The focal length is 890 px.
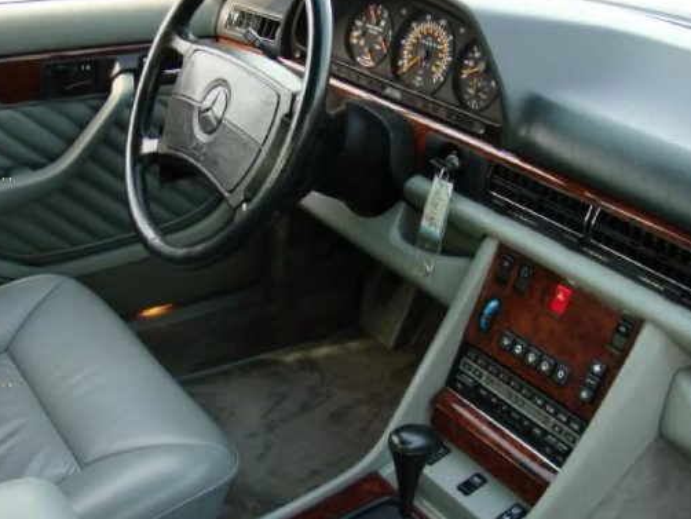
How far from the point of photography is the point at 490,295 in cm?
158

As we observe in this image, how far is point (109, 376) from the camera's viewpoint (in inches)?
59.0

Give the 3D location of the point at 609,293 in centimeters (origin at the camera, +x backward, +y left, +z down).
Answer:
(-136, -39, 5)

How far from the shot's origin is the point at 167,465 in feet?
4.27

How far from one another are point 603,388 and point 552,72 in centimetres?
53

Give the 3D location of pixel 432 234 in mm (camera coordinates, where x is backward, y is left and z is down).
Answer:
(-1650, -158, -44)

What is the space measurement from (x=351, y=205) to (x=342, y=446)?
662 millimetres

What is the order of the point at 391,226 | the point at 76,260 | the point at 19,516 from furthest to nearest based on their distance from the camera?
1. the point at 76,260
2. the point at 391,226
3. the point at 19,516

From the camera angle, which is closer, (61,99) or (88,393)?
(88,393)

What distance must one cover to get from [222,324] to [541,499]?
3.87 feet

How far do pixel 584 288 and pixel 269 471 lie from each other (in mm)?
973

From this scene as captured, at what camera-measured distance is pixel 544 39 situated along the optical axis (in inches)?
61.1

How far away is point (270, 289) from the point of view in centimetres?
242

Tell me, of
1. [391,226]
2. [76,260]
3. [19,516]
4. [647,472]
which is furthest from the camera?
[76,260]

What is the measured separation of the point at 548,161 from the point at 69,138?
3.81 feet

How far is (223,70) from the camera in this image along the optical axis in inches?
61.3

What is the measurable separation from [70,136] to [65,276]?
0.35 m

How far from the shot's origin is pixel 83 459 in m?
1.37

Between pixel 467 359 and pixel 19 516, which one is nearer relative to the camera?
pixel 19 516

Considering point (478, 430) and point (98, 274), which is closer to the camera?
point (478, 430)

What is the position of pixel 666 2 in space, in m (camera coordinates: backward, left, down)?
(-1.85, -0.63, -0.50)

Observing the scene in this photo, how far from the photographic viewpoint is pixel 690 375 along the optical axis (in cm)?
130

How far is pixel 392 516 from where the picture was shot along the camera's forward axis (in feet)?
5.06
